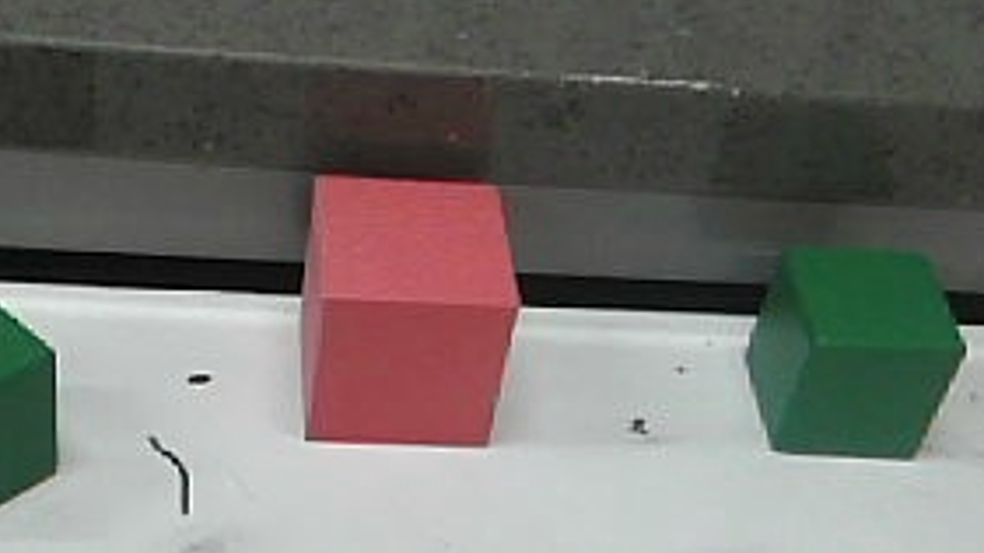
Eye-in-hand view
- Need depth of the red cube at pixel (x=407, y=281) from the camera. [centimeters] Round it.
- 51 cm.
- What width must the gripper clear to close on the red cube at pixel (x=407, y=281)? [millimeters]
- 63 mm.
